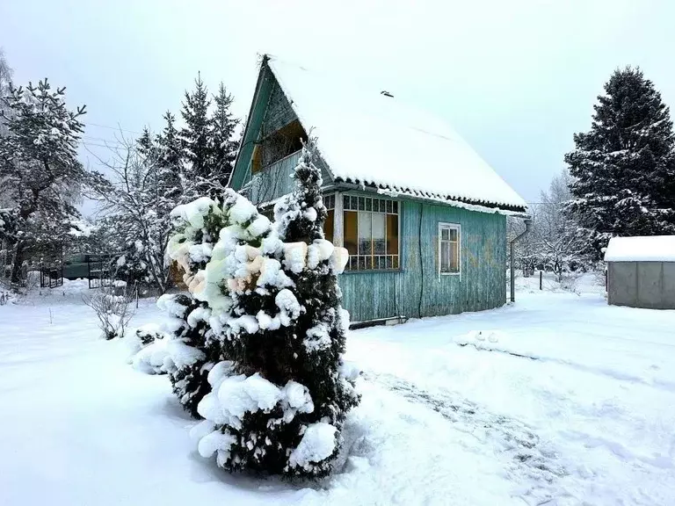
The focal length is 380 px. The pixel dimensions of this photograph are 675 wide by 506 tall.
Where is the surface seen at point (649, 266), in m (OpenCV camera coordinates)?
(8.58, 0.38, 10.86)

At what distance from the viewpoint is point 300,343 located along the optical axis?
9.53 ft

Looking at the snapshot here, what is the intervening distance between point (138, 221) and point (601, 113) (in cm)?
2204

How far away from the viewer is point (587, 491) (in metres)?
2.79

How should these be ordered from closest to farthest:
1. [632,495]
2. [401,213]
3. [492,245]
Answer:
[632,495], [401,213], [492,245]

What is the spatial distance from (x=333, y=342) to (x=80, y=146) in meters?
18.2

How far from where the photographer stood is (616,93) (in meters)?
19.3

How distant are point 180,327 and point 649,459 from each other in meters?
4.19

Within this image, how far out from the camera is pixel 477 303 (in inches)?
452

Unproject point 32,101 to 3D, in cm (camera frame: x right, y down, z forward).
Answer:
(-1278, -635, 1571)

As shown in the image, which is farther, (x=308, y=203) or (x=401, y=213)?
(x=401, y=213)

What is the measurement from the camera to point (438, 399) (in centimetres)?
458

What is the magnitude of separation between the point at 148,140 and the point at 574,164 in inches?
794

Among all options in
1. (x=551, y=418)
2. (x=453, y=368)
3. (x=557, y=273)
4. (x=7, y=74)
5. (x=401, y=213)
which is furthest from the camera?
(x=557, y=273)

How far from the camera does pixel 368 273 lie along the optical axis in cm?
892

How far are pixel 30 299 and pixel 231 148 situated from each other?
9.97 meters

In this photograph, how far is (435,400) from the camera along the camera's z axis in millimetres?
4539

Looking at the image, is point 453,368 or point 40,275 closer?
point 453,368

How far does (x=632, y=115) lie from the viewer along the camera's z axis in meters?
19.0

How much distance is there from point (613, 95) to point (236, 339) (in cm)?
2347

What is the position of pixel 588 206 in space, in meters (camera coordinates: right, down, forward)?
(12.31, -2.32, 19.26)

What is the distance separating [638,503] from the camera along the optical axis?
104 inches

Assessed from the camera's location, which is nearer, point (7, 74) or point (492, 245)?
point (492, 245)
